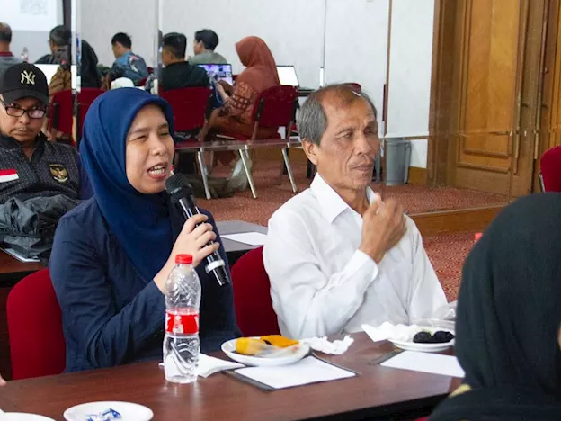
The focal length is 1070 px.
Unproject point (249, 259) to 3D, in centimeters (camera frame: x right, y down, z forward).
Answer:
(-10, 15, 336)

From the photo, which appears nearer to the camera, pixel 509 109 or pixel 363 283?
pixel 363 283

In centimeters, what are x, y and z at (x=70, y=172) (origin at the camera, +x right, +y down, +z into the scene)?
(-89, -16, 451)

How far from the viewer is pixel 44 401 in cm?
226

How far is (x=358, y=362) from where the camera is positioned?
2.68 metres

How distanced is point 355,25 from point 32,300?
578 centimetres

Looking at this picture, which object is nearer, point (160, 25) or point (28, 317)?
point (28, 317)

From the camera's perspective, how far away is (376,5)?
8.28 meters

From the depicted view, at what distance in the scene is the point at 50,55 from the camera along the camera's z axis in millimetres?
7384

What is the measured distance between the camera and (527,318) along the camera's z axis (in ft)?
5.24

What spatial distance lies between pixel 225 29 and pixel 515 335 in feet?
22.2

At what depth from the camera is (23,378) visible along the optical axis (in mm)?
2758

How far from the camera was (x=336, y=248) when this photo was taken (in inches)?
126

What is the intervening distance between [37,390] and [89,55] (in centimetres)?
526

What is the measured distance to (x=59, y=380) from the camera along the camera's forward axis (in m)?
2.43

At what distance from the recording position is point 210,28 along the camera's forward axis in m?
8.04

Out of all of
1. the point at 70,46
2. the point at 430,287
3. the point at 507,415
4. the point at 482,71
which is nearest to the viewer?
the point at 507,415

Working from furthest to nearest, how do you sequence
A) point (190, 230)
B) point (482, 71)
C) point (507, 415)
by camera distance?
point (482, 71) > point (190, 230) > point (507, 415)

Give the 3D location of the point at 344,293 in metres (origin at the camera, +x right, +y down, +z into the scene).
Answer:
(0.18, 0.23, 3.01)

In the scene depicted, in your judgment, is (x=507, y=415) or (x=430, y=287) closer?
(x=507, y=415)

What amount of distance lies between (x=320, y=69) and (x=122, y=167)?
18.1 ft

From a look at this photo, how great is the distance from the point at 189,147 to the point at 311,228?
17.9 ft

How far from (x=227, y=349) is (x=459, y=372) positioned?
574mm
